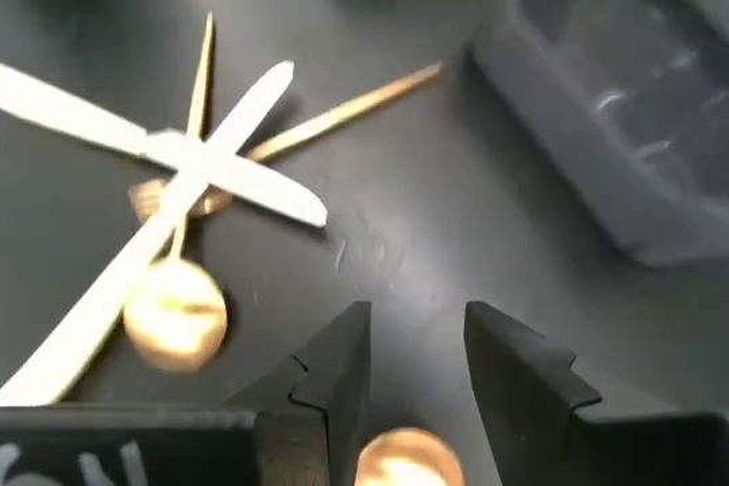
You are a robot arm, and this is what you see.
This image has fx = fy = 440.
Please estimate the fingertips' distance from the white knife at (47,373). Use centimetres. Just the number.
19.3

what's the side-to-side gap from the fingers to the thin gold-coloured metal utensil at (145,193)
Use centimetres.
left by 14.2

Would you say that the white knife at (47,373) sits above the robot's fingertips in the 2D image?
no

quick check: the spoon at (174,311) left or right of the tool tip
left

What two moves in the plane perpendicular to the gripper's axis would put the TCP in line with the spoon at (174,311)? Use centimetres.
left by 11.3, down by 4.9

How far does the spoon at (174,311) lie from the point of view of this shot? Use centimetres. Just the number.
21.2

